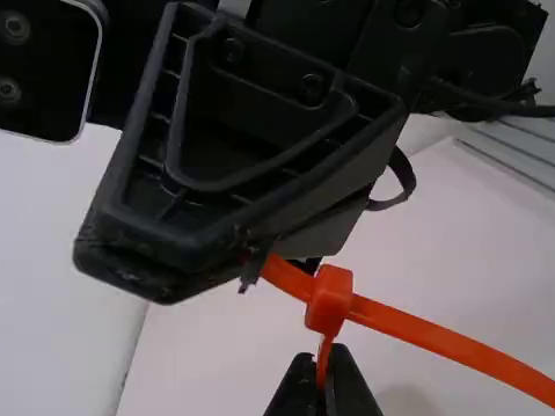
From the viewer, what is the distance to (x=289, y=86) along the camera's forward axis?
113 millimetres

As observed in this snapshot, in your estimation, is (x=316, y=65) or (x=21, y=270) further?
(x=21, y=270)

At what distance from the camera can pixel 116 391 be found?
27.92 inches

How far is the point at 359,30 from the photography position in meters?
0.114

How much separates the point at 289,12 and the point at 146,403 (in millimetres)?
642

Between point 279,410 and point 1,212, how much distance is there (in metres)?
0.755

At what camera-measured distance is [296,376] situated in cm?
7.8

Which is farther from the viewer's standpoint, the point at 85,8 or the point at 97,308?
the point at 97,308

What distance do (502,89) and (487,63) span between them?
1.5 centimetres

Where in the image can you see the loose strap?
(461, 347)

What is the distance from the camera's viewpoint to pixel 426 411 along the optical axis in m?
0.399

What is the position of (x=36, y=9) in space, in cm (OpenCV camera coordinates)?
(-6.2, -5.1, 12.2)

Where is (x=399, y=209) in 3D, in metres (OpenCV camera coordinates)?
(0.202, 0.002, 0.735)

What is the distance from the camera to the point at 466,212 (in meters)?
0.628

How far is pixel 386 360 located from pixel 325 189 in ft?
1.442

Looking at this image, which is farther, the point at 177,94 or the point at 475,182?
the point at 475,182

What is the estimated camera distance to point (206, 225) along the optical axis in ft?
0.208

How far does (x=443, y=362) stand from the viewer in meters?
0.439
